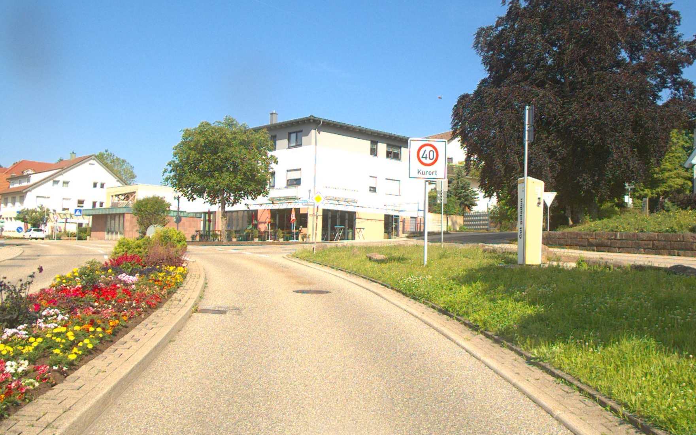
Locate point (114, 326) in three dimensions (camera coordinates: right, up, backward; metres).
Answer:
(-2.64, -1.17, -7.25)

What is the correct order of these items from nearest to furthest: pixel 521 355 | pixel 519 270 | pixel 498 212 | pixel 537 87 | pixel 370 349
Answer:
pixel 521 355 → pixel 370 349 → pixel 519 270 → pixel 537 87 → pixel 498 212

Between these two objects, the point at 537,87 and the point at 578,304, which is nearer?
the point at 578,304

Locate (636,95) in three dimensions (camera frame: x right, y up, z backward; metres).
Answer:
(14.58, 5.86, -31.95)

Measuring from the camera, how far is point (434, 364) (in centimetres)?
682

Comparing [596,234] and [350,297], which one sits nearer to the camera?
[350,297]

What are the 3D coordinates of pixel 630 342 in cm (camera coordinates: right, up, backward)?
(263, -111, -589)

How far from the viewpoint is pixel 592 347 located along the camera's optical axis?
250 inches

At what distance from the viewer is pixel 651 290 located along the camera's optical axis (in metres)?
8.51

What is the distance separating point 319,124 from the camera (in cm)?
4858

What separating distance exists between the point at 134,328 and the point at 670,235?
24184 mm

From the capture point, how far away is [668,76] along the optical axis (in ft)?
112

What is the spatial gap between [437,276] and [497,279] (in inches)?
65.1

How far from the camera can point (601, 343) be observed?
6.44 metres

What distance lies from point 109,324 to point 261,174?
35.7 meters

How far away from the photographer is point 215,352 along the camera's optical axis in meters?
7.42

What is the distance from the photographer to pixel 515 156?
111ft

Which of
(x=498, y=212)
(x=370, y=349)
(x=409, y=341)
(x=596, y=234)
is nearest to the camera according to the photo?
(x=370, y=349)

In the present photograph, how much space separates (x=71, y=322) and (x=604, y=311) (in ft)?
20.3

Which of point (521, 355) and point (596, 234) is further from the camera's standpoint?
point (596, 234)

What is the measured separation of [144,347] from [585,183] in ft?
99.9

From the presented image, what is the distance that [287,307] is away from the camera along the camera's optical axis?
36.9ft

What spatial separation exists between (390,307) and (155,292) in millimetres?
4008
